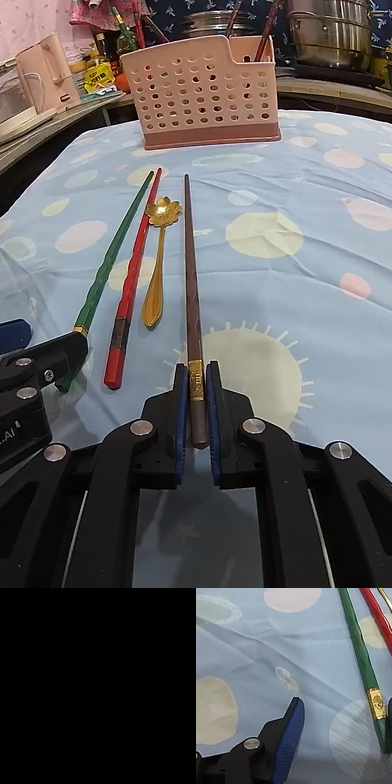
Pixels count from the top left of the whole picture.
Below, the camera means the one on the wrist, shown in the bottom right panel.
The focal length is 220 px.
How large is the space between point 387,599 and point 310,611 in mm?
66

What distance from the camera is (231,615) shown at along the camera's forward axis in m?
0.172

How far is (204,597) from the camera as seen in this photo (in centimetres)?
18.6

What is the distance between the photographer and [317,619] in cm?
15.9

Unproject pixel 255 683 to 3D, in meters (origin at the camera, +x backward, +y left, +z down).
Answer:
(-0.144, 0.026, -0.001)

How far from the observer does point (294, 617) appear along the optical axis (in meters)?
0.163

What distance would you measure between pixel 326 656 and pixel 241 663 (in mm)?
59

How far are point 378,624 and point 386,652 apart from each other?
25 millimetres

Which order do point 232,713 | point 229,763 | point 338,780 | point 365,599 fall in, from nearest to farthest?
point 229,763, point 338,780, point 232,713, point 365,599

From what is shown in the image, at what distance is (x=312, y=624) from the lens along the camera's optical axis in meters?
0.158

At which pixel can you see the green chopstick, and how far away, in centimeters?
(352,630), 15.0 centimeters

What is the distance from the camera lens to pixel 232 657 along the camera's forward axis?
6.08 inches

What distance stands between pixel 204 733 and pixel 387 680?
124 millimetres

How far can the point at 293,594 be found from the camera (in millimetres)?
173

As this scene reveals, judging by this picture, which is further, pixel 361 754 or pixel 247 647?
pixel 247 647

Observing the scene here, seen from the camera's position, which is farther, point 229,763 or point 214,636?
point 214,636

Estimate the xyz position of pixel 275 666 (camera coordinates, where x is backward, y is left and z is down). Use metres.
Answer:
(-0.147, 0.012, -0.013)

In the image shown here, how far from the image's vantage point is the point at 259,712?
0.447ft
